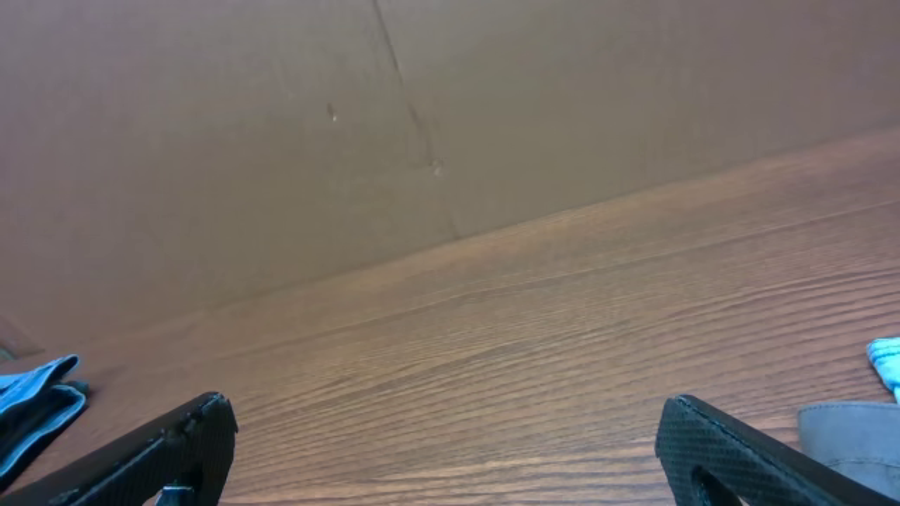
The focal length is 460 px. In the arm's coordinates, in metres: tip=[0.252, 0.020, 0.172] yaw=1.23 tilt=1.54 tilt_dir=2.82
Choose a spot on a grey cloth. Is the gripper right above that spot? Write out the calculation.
Grey cloth: pixel (848, 429)
Going straight down, the gripper lands: below the picture
Offset right in the picture: about 0.155 m
Offset up in the picture: about 0.096 m
Picture right, in the arm's axes = (cos(yaw), sin(yaw)) = (cos(1.23), sin(1.23)) = (0.334, 0.942)
Picture up, in the arm's axes = (-sin(yaw), cos(yaw)) = (-0.942, 0.334)
Move = offset right * picture right + offset up * picture up = 0.155 * (0.334, 0.942) + 0.096 * (-0.942, 0.334) = (-0.039, 0.178) m
Target = tip + move = (0.252, 0.020) + (-0.039, 0.178) = (0.213, 0.198) m
Distance to move = sqrt((-0.039)^2 + 0.178^2) = 0.182 m
Lined up (within 0.02 m)? 0.182 >= 0.02, so no
